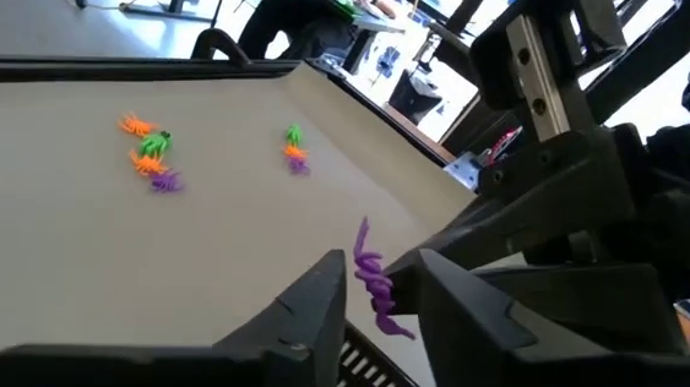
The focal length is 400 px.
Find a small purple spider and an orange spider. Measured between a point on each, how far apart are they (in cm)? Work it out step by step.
Small purple spider: pixel (164, 181), depth ≈ 34.1 cm
Orange spider: pixel (131, 124), depth ≈ 37.1 cm
Gap across the image ≈ 7.1 cm
Depth gap = 37.1 - 34.1 = 3.0 cm
Distance = sqrt(gap across the image^2 + depth gap^2) = sqrt(7.1^2 + 3.0^2) = 7.7 cm
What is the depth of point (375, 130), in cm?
60.4
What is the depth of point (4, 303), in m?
0.21
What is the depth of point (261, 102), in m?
0.54
